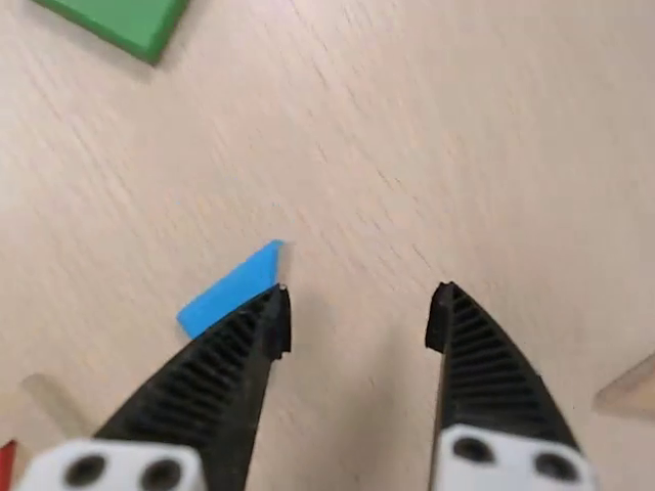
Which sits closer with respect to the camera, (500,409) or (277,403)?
(500,409)

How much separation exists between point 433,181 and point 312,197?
0.040m

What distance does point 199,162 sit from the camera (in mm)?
138

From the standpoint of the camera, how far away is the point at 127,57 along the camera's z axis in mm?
135

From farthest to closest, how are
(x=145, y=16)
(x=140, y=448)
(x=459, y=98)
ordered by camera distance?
(x=459, y=98)
(x=145, y=16)
(x=140, y=448)

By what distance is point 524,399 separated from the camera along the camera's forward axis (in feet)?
0.286

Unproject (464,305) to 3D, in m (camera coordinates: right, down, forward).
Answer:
(0.036, 0.017, 0.118)

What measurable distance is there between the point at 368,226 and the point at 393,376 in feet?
0.161

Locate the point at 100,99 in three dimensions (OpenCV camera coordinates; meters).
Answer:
(-0.063, -0.040, 0.133)

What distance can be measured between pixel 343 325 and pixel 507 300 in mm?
57

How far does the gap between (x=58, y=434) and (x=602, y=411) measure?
0.176 metres

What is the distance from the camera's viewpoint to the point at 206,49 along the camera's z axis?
0.457 ft

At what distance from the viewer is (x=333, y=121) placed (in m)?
0.146

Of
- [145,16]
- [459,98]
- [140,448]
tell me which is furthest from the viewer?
[459,98]

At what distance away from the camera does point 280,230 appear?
0.468 feet

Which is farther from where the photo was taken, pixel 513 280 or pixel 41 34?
pixel 513 280

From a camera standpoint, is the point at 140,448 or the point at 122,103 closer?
the point at 140,448

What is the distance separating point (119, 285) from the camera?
0.134 m

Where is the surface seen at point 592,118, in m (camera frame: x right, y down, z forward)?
(0.094, -0.042, 0.163)

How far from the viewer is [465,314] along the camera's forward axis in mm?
114

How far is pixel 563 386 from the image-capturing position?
0.161m

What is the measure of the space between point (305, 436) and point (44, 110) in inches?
4.80

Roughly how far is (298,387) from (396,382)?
32 mm
